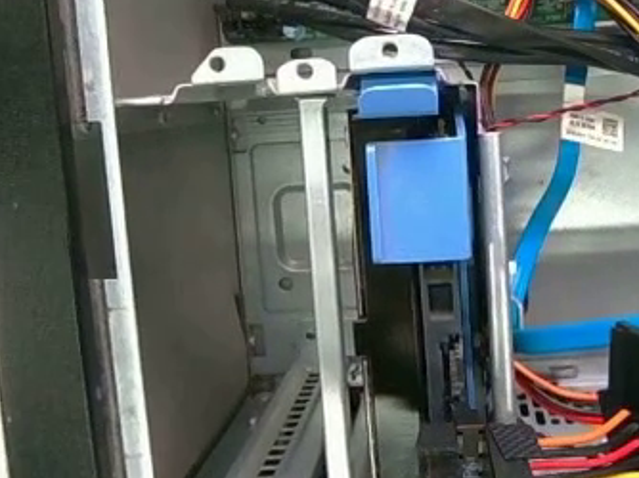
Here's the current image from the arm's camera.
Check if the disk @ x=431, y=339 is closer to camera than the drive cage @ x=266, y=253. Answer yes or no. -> Yes.
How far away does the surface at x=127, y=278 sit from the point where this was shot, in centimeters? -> Roughly 16.5 cm.
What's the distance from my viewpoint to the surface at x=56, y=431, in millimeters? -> Roughly 166 mm.
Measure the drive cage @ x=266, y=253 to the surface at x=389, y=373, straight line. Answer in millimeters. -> Roughly 163 mm.
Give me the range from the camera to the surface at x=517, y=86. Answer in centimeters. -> Roughly 29.8 cm.
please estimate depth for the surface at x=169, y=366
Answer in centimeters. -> Roughly 23.9 cm.
